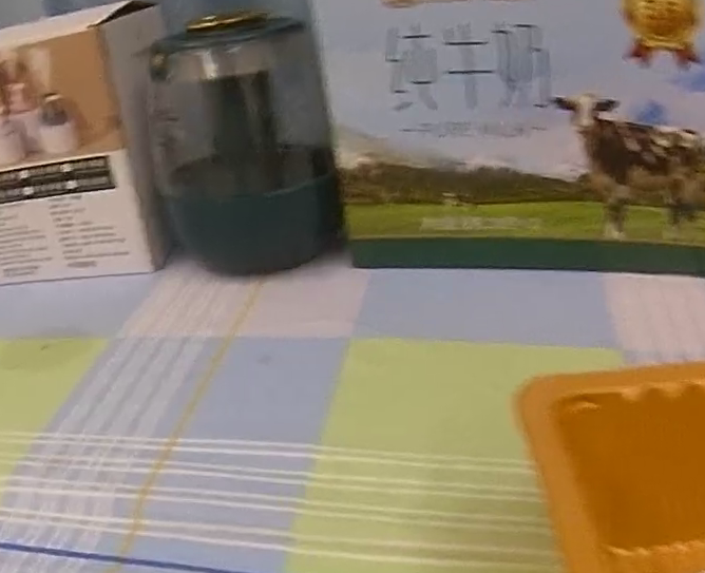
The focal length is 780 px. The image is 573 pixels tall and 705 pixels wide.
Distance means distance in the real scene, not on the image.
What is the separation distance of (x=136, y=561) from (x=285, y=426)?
0.341ft

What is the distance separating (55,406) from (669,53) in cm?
41.0

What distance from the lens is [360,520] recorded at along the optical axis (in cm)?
31.5

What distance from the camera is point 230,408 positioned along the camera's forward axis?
394 mm

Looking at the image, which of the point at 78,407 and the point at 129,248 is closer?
the point at 78,407

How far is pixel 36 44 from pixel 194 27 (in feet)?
0.351

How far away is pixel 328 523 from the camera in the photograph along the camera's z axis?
1.036 ft

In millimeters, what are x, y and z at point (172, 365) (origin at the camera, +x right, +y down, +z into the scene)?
(-101, 44, 439)

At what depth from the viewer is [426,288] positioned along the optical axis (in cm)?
49.1

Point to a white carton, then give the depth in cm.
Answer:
(56, 167), 52.8 cm

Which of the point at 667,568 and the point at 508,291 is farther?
the point at 508,291

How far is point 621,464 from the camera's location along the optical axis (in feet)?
0.894

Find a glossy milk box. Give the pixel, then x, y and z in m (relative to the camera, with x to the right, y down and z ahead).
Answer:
[551,115], at (0.121, -0.106, 0.461)

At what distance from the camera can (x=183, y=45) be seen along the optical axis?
1.572 ft

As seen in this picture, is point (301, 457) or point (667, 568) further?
point (301, 457)

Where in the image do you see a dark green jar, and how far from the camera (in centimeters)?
(245, 147), 50.0 centimeters

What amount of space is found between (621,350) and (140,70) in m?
0.365

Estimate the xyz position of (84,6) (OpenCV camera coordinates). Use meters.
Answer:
(-0.240, -0.282, 0.708)

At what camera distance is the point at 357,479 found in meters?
0.339

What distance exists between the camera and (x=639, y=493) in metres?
0.276
